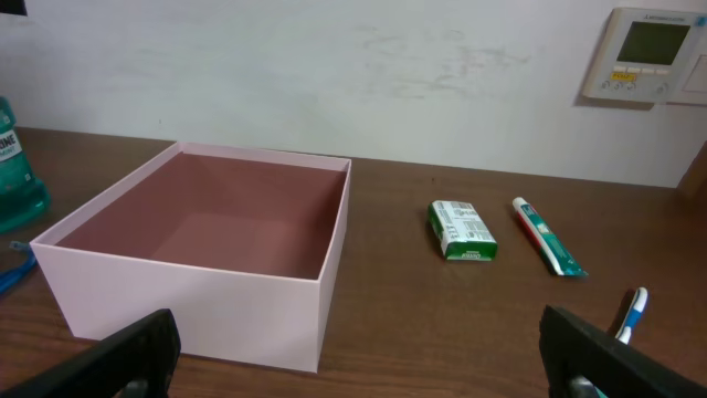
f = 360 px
What distance separates the surface at (570, 42) from the camera? Answer in cm.
Answer: ~52.1 centimetres
Checking: how far is the surface at (570, 42) from the surface at (487, 315)? Answer in cm.
Answer: ~43.4 centimetres
Determine the distance from the surface at (55, 144) to the surface at (489, 122). Answer in cm.
Answer: ~71.6 centimetres
